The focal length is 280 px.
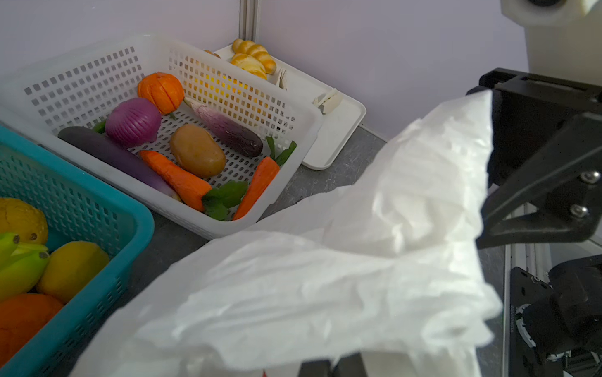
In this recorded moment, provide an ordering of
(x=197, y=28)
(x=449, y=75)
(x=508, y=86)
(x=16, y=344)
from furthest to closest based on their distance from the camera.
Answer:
1. (x=197, y=28)
2. (x=449, y=75)
3. (x=16, y=344)
4. (x=508, y=86)

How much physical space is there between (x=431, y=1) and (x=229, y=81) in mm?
400

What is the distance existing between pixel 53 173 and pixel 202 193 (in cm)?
14.7

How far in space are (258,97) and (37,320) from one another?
0.363m

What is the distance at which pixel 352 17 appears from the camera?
1.920ft

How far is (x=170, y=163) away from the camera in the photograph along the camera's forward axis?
0.421m

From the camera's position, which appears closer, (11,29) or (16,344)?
(16,344)

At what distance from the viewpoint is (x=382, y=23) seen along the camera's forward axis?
0.560 meters

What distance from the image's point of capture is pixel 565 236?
0.440 feet

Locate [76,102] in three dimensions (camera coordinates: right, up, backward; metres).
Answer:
(-0.321, 0.117, -0.430)

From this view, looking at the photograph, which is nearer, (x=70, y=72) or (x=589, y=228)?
(x=589, y=228)

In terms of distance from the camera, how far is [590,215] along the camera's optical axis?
127 millimetres

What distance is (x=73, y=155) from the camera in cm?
31.3

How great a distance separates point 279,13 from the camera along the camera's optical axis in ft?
2.199

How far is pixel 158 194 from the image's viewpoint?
0.994ft

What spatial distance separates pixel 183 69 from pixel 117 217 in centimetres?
30.7

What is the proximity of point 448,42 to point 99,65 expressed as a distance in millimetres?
603

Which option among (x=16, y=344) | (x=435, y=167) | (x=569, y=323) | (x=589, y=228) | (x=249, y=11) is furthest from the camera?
(x=249, y=11)

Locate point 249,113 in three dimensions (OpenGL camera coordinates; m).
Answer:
(-0.088, 0.125, -0.499)

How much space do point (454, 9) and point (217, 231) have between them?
543 mm

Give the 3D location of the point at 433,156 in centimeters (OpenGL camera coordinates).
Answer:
(3.8, 0.9, -7.6)

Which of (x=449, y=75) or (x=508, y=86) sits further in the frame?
(x=449, y=75)

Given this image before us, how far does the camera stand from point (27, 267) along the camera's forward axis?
27.5 cm
